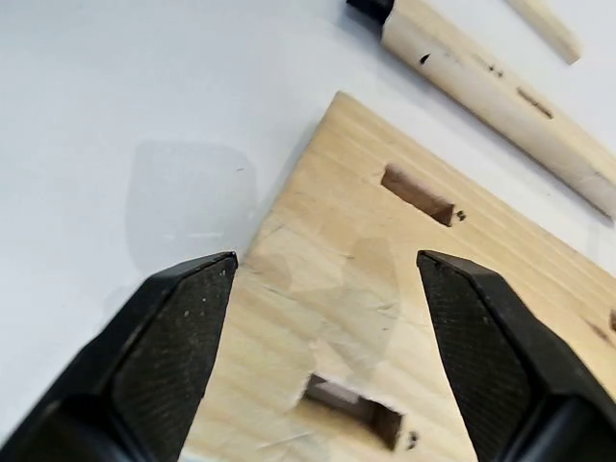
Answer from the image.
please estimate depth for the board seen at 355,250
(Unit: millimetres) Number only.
109
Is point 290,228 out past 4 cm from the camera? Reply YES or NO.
YES.
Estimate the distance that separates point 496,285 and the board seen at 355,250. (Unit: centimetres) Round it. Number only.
5
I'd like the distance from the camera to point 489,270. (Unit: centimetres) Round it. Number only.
8
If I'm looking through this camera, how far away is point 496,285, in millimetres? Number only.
69
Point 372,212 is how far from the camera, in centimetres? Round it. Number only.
12
